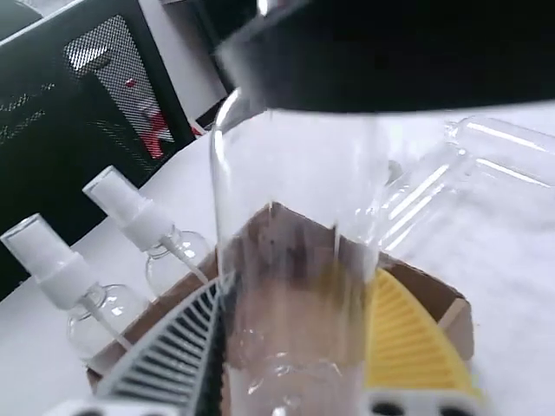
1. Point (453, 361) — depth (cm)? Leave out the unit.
8.4
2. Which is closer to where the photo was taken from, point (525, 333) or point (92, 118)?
point (525, 333)
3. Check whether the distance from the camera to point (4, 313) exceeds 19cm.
Yes
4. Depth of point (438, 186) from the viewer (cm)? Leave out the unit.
32.0
